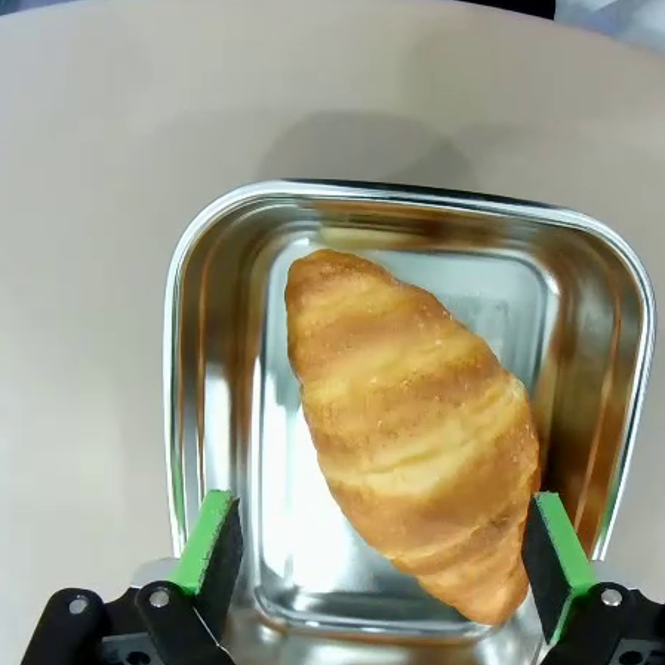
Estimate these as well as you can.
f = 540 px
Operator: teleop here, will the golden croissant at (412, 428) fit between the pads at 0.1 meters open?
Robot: Yep.
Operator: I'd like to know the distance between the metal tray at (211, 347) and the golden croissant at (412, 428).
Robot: 0.064 meters.
